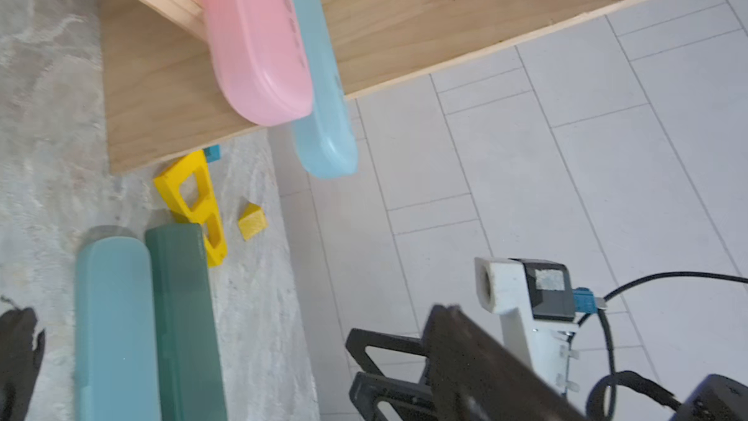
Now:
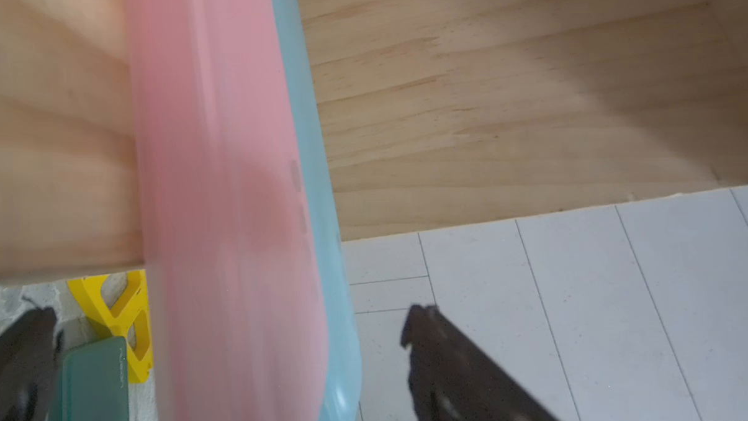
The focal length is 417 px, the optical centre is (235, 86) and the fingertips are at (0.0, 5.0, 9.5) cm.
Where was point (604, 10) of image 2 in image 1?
out of view
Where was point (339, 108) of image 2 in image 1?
[339, 4]
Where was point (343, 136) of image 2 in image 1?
[343, 22]
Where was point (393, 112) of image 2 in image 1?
out of view
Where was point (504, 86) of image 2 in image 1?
out of view
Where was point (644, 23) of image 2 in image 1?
out of view
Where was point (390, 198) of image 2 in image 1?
[378, 59]
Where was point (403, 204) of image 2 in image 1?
[387, 61]
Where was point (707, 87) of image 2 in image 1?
out of view
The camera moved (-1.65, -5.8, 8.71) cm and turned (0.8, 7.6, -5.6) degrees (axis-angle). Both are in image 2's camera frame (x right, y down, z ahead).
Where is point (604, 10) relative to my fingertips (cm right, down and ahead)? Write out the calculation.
In image 1: out of view, so can't triangulate
Estimated depth ≈ 19.4 cm
Right of the camera ≈ 17.2 cm
Down from the camera ≈ -3.3 cm
From the fingertips = (right, down, depth) - fingertips = (17.2, -3.3, 19.4) - (0.0, 5.0, 9.5) = (17.2, -8.3, 9.9) cm
Between the fingers? no
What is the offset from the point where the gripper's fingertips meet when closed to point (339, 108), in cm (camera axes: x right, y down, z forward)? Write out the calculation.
In image 1: (339, 4)
Lens distortion: small, but non-square pixels can throw off triangulation
Estimated depth ≈ 23.6 cm
Right of the camera = (x - centre x) × depth / focal length = (339 - 235) × 23.6 / 417 = 5.9 cm
Down from the camera = (y - centre y) × depth / focal length = (108 - 86) × 23.6 / 417 = 1.2 cm
From the fingertips = (right, down, depth) - fingertips = (5.9, 1.2, 23.6) - (0.0, 5.0, 9.5) = (5.9, -3.8, 14.1) cm
Between the fingers? no
